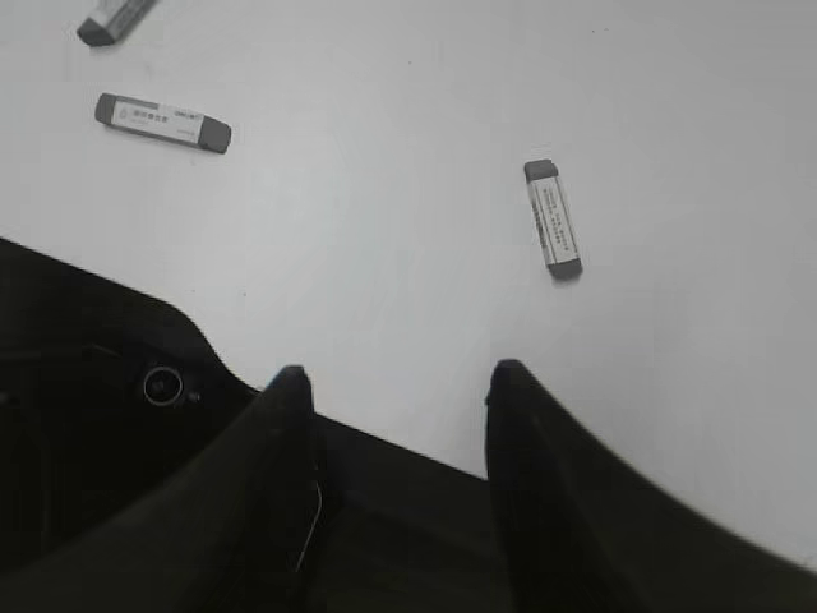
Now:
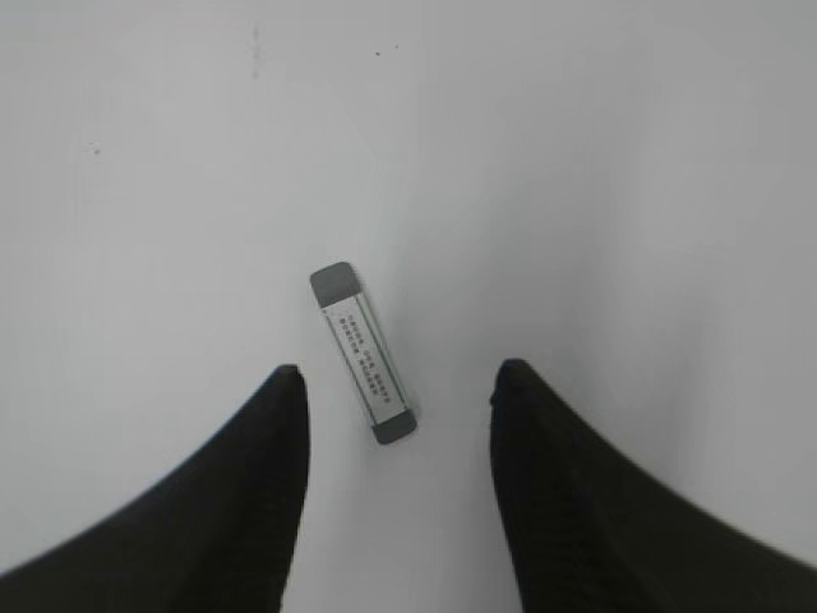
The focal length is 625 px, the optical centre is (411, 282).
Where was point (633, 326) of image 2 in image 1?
[745, 238]
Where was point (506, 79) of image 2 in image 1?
[672, 63]
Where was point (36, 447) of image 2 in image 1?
[341, 229]
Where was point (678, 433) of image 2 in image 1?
[773, 322]
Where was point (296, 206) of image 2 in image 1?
[526, 115]
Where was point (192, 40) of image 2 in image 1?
[482, 10]
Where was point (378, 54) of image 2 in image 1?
[592, 35]
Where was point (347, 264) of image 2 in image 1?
[550, 161]
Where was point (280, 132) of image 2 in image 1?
[524, 70]
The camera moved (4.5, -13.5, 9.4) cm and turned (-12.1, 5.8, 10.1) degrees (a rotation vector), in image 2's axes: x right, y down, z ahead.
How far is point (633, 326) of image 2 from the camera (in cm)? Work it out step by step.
In image 1: (745, 238)
Lens distortion: small
Corrected for the turn = (745, 238) rotated by (12.1, -5.8, -10.1) degrees = (657, 54)
Parallax in y = 54 - 326 = -272 px
Pixels from centre = 54 - 282 = -228 px
Depth = (focal length * move down - pixels from centre * move ahead) / parallax = (625 * (-13.5) - (-228) * 9.4) / (-272) = (-8437.5 - (-2143.2)) / (-272) = -6294.3 / (-272) = 23.1 cm
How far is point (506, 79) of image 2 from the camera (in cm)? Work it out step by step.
In image 1: (672, 63)
Lens distortion: small
Corrected for the turn = (672, 63) rotated by (12.1, -5.8, -10.1) degrees = (568, -130)
Parallax in y = -130 - 79 = -209 px
Pixels from centre = -130 - 282 = -412 px
Depth = (focal length * move down - pixels from centre * move ahead) / parallax = (625 * (-13.5) - (-412) * 9.4) / (-209) = (-8437.5 - (-3872.8)) / (-209) = -4564.7 / (-209) = 21.8 cm
